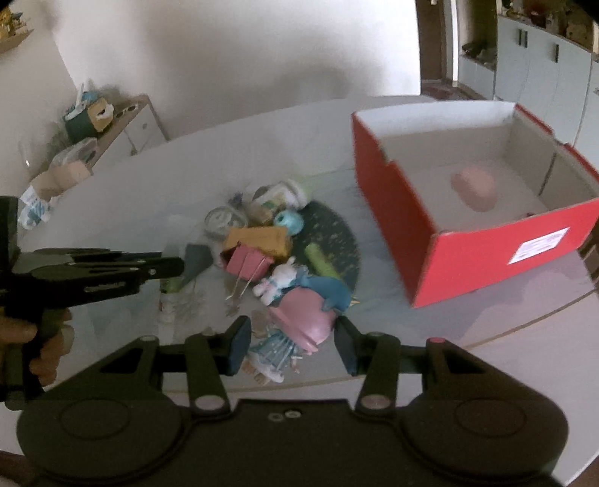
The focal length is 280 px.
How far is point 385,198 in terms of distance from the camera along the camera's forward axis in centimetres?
26.2

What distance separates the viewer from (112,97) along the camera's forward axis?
95.5 centimetres

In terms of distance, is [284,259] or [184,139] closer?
[284,259]

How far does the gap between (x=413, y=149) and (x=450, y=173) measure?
0.07 meters

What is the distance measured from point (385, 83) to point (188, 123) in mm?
926

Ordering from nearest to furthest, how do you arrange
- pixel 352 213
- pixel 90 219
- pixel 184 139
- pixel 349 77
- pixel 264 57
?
1. pixel 352 213
2. pixel 90 219
3. pixel 184 139
4. pixel 264 57
5. pixel 349 77

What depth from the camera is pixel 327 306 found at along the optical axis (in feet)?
0.42

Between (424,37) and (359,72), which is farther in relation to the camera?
(424,37)

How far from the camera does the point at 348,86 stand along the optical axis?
110.4cm

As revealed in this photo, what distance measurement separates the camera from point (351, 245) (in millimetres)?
305

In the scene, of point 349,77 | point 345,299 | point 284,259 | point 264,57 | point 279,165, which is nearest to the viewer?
point 345,299

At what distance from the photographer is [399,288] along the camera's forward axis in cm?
25.7

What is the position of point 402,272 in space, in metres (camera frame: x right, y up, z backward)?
(0.098, -0.027, -0.252)

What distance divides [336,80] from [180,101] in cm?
69.3

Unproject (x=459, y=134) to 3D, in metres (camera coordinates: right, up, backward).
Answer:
(0.222, 0.154, -0.324)

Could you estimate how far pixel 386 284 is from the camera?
264 mm

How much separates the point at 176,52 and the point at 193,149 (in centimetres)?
74.0

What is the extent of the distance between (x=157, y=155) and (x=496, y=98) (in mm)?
2585

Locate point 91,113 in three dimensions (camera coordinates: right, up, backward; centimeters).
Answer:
(-76.4, 49.8, -74.7)

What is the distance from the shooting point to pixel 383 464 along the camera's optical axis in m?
0.04

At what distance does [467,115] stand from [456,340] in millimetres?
289

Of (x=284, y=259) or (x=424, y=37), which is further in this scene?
(x=424, y=37)

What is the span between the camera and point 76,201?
1.852 ft
